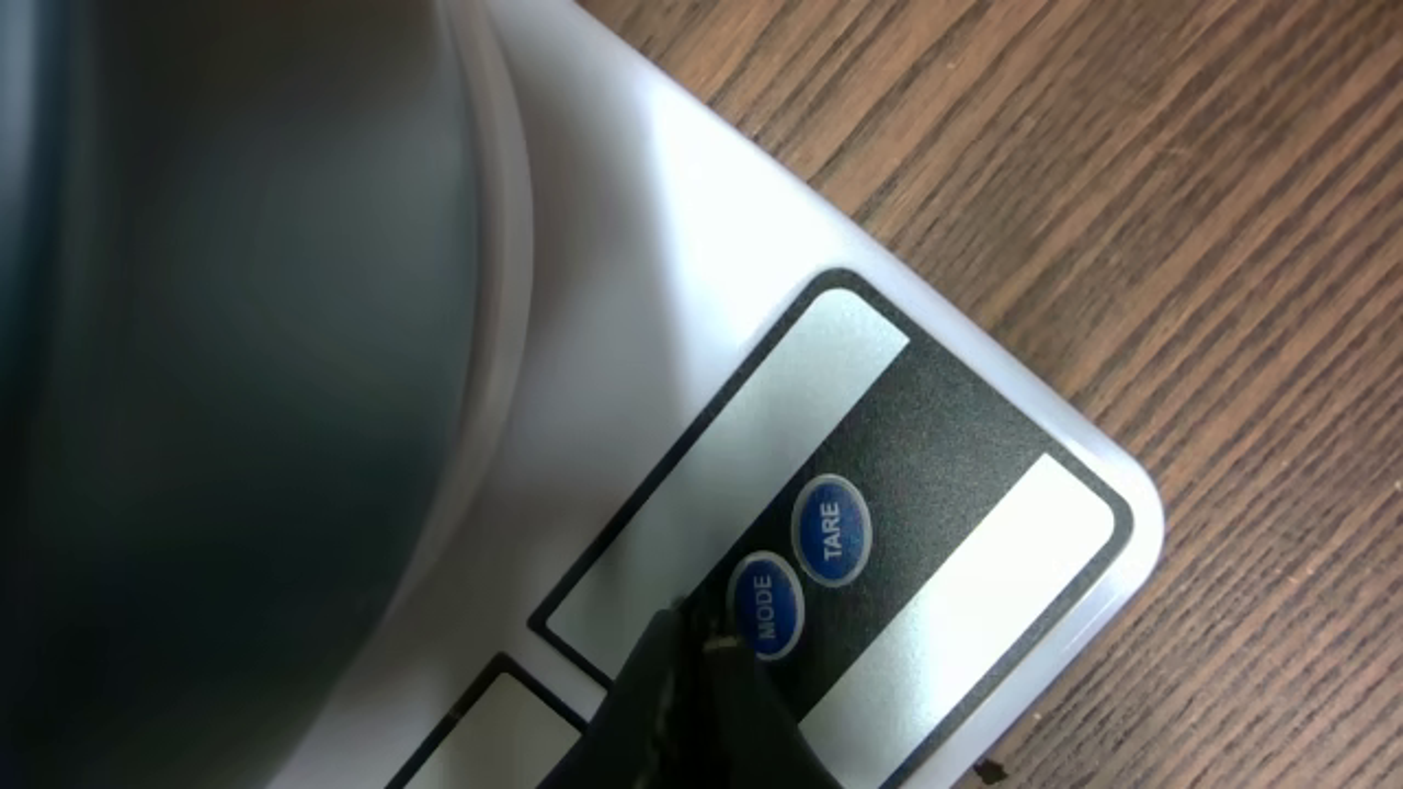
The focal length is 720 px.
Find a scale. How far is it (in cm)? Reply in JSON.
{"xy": [660, 244], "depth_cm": 10.1}
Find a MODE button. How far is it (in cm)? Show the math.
Position in the image: (766, 608)
Opposite edges: (758, 554), (779, 659)
Size in the image = √((779 - 758)² + (659 - 554)²) = 107 px
Real size ≈ 1.6 cm
Distance = focal length × real size / size in the image = 720 × 1.6 / 107 = 10.8 cm
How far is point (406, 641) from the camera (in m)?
0.11
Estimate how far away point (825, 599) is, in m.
0.10
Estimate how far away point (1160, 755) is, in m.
0.11
